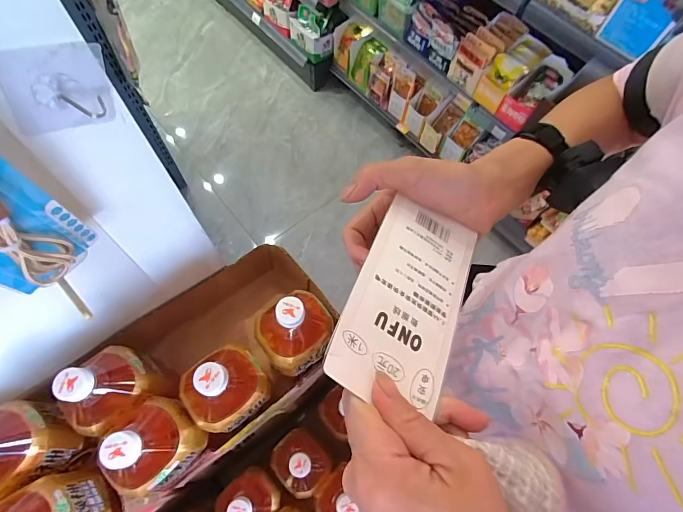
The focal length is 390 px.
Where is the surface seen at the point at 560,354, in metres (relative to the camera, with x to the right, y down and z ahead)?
(0.116, 0.053, 0.208)

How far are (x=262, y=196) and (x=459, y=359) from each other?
1.286 meters

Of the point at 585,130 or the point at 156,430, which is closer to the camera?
the point at 585,130

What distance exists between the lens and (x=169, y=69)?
1.831m

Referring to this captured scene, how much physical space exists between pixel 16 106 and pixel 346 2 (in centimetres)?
148.3

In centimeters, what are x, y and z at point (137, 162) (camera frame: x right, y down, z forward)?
(-18.2, -8.4, 34.5)

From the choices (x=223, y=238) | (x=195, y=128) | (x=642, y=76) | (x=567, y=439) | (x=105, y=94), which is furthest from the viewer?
(x=195, y=128)

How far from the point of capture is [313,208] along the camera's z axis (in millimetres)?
1517

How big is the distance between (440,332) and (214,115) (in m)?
1.723

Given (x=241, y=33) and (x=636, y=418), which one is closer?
(x=636, y=418)

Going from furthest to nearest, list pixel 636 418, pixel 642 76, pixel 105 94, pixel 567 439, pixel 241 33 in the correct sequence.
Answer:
1. pixel 241 33
2. pixel 642 76
3. pixel 105 94
4. pixel 567 439
5. pixel 636 418

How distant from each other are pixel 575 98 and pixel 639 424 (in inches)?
11.44

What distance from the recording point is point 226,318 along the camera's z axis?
65.0 centimetres

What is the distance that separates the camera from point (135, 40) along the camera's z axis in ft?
5.896

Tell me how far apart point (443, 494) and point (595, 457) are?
7.8 cm

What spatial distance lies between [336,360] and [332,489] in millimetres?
505

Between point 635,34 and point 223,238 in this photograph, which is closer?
point 635,34

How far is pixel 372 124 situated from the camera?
5.740 feet

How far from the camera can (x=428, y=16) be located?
3.925 feet

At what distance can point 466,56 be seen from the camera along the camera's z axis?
1.149m

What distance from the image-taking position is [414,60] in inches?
53.86

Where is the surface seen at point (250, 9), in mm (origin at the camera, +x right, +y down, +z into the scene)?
(-418, -1130, 1771)

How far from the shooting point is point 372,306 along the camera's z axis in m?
0.218
